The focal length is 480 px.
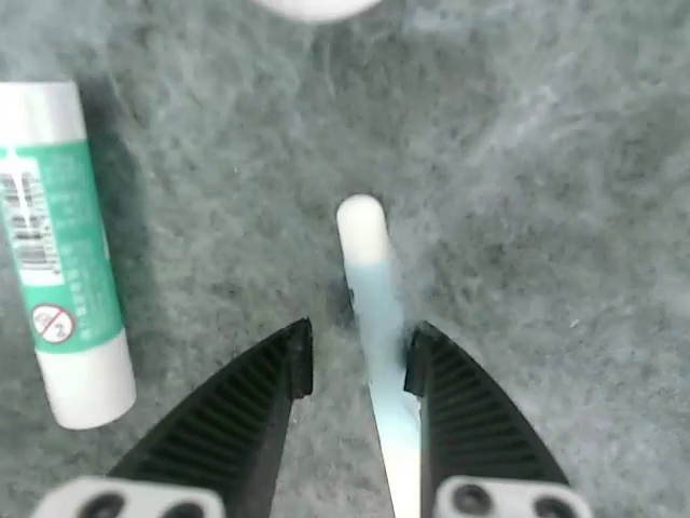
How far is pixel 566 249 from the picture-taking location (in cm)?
12.1

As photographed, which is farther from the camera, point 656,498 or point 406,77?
point 656,498

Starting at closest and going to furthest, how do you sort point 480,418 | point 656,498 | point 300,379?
point 480,418 < point 300,379 < point 656,498

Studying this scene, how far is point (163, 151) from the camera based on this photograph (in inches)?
4.52

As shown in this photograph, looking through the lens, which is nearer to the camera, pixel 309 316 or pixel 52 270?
pixel 52 270

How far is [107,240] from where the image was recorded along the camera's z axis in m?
0.123

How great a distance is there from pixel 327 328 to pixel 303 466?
47mm

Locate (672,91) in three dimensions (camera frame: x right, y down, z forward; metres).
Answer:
(0.071, -0.037, 0.108)

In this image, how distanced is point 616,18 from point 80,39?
0.116 meters

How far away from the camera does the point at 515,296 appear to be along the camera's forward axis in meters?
0.126

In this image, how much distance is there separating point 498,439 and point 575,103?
0.075m

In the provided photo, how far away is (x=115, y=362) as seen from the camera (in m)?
0.118

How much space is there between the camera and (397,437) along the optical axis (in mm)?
139

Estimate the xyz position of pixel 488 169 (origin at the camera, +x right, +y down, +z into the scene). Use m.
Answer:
(0.032, -0.021, 0.115)

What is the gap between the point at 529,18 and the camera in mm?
104

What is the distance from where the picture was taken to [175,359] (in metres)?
0.133

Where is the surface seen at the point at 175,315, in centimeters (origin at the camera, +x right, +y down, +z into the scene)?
(-4.8, 1.5, 12.9)

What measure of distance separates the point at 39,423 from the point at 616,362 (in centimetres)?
16.4

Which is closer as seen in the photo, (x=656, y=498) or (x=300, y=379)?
(x=300, y=379)

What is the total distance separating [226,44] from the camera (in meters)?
0.107

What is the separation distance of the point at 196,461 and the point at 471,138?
0.088 meters

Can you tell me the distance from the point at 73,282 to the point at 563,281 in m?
0.116

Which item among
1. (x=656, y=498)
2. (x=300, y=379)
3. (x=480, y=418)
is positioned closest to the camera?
(x=480, y=418)
